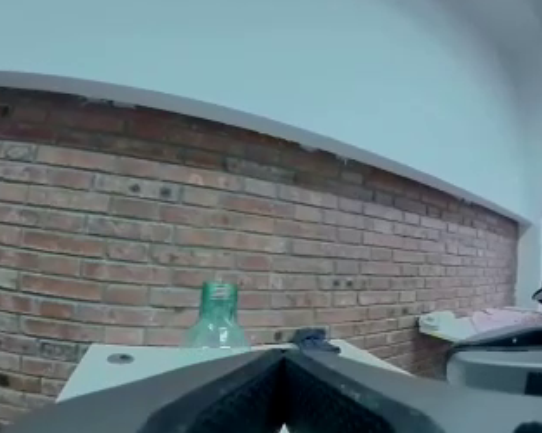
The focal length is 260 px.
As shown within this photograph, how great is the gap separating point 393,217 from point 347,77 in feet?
1.88

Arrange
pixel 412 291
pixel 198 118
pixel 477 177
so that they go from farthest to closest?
1. pixel 477 177
2. pixel 412 291
3. pixel 198 118

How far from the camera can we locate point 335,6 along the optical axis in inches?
32.81

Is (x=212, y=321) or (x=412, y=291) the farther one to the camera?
(x=412, y=291)

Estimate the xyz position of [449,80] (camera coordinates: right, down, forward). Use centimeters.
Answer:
(90.9, -70.9, 109.9)

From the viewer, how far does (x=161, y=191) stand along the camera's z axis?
68.3 cm

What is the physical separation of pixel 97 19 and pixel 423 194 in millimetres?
1349

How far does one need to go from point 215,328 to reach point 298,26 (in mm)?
900

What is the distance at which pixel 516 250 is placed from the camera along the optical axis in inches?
61.27

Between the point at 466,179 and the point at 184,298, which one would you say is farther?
the point at 466,179

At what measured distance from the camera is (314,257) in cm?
84.4

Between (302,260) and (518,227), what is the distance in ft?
6.61

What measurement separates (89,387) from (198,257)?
41.0 cm

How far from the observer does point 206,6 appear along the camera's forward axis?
0.64 m

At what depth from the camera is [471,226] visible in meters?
1.26

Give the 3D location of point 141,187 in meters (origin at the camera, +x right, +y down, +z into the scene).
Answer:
(-0.350, -0.079, 0.662)

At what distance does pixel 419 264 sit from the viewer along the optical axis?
104.7 centimetres

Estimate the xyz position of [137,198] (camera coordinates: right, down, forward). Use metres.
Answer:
(-0.356, -0.050, 0.656)

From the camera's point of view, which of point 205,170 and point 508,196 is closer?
point 205,170

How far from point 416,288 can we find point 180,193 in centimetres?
101.9

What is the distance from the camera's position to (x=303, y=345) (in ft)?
2.35

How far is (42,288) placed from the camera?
21.09 inches

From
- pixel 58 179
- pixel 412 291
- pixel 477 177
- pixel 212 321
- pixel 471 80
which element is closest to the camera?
pixel 212 321
